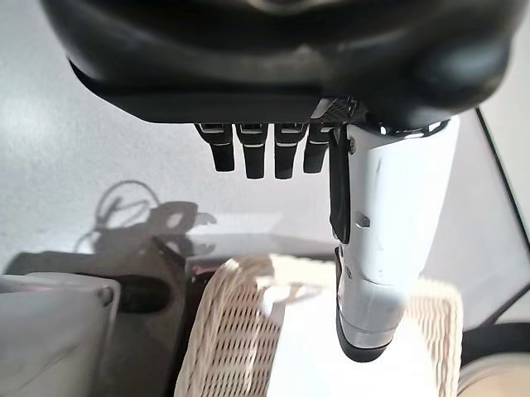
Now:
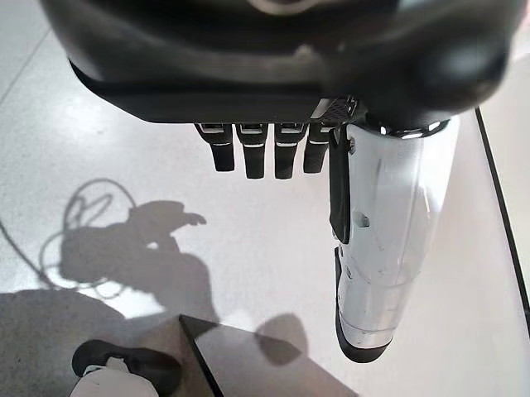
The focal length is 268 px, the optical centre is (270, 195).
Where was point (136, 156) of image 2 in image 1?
[72, 103]
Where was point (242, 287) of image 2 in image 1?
[216, 200]
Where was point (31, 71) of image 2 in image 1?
out of view
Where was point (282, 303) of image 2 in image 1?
[259, 206]
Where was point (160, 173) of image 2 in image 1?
[102, 114]
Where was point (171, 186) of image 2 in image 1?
[118, 124]
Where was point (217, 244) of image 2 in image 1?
[181, 168]
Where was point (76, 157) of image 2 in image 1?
[13, 117]
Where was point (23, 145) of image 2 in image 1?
out of view
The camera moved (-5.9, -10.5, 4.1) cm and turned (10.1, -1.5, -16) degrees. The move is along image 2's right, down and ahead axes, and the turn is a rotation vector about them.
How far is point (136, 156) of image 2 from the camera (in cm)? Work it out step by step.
Match in image 1: (72, 103)
Lens distortion: small
With the camera's turn undone = (72, 103) rotated by (-10.1, 1.5, 16) degrees = (118, 108)
Shift in y = 108 - 156 = -48 px
Pixels from centre = 108 - 195 = -87 px
Depth = (focal length * move down - pixels from centre * move ahead) / shift = (268 * (-10.5) - (-87) * 4.1) / (-48) = (-2814 - (-356.7)) / (-48) = -2457.3 / (-48) = 51.2 cm
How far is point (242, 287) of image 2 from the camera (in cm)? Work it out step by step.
Match in image 1: (216, 200)
Lens distortion: small
With the camera's turn undone = (216, 200) rotated by (-10.1, 1.5, 16) degrees = (217, 233)
Shift in y = 233 - 287 = -54 px
Pixels from centre = 233 - 195 = 38 px
Depth = (focal length * move down - pixels from centre * move ahead) / shift = (268 * (-10.5) - 38 * 4.1) / (-54) = (-2814 - 155.8) / (-54) = -2969.8 / (-54) = 55.0 cm
